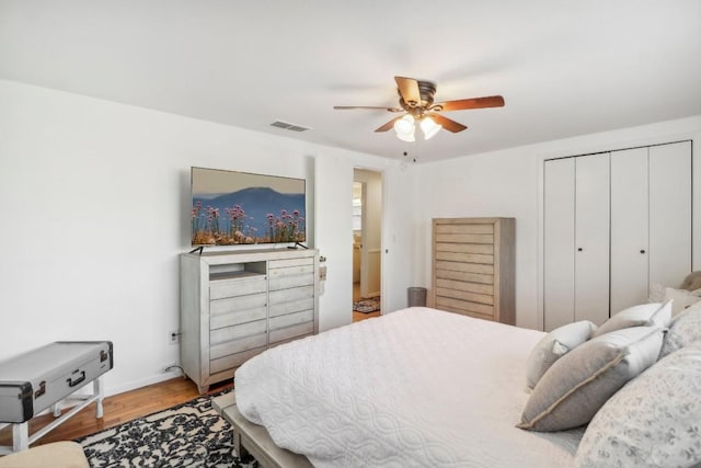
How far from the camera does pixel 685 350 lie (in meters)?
1.12

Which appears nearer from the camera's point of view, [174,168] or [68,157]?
[68,157]

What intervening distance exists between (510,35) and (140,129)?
8.93ft

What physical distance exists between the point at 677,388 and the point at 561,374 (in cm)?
34

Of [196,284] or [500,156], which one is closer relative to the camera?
[196,284]

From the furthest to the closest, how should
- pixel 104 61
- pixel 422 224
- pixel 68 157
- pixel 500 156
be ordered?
pixel 422 224 > pixel 500 156 > pixel 68 157 > pixel 104 61

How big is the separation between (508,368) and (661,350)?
0.62 meters

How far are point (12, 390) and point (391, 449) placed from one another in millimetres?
1965

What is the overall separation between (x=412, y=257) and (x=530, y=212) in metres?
1.75

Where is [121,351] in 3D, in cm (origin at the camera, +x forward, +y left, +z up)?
(271, 183, -94)

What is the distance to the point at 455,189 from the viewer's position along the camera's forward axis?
184 inches

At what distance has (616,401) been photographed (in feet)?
3.32

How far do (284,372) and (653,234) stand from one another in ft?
11.8

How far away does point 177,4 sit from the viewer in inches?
58.1

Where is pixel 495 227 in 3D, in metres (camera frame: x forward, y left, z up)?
(3.81, -1.63, 0.07)

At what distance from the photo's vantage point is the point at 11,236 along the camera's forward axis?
7.39 ft

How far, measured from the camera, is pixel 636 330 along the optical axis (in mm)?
1287

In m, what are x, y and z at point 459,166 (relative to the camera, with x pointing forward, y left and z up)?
(4.62, -1.48, 0.92)

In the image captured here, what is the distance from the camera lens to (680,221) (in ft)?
10.1

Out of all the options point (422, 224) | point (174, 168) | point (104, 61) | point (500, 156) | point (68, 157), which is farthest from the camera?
point (422, 224)

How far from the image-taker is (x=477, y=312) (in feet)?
12.9

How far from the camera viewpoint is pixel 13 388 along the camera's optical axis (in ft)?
5.74

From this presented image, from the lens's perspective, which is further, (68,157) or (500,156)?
(500,156)
